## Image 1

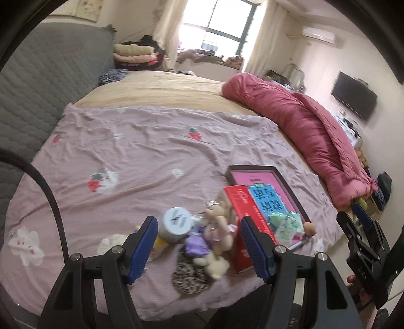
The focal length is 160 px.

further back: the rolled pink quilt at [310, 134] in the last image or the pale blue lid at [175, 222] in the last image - The rolled pink quilt
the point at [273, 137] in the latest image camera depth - 0.808 meters
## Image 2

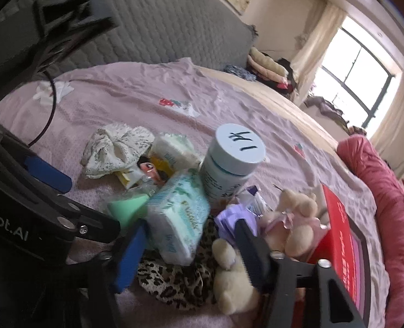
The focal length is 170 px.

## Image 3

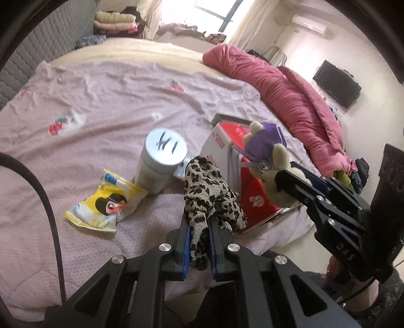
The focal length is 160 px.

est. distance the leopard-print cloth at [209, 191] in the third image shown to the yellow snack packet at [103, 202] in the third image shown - 0.138 meters
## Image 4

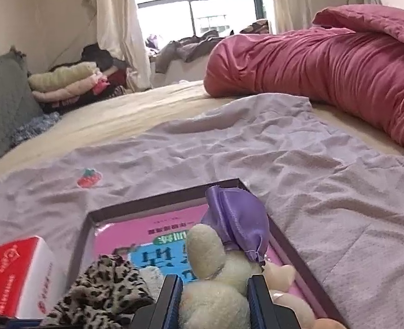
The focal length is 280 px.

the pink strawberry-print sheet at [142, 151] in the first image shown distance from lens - 0.483 meters
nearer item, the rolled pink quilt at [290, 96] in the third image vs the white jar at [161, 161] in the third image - The white jar
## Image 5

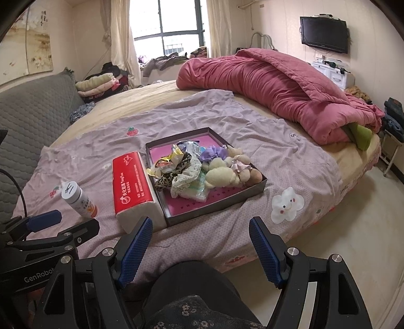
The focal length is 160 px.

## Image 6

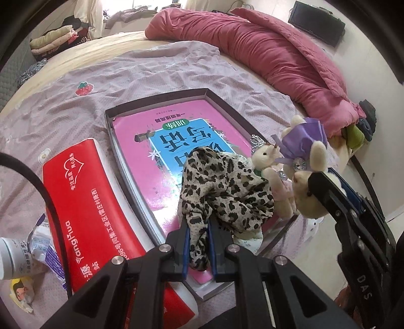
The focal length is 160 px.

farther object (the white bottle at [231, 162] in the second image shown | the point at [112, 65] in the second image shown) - The point at [112, 65] in the second image shown
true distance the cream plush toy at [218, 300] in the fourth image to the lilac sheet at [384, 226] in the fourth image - 0.277 meters
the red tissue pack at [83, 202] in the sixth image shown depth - 0.091 meters
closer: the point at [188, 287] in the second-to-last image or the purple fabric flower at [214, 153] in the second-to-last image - The point at [188, 287] in the second-to-last image
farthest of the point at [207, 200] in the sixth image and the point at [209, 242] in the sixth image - The point at [207, 200] in the sixth image
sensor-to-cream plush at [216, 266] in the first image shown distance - 0.255 meters
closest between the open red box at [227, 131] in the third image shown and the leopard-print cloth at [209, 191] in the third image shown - The leopard-print cloth
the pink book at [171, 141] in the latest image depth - 0.242 meters
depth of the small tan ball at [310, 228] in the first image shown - 0.372 meters
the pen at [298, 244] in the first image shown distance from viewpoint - 0.347 meters
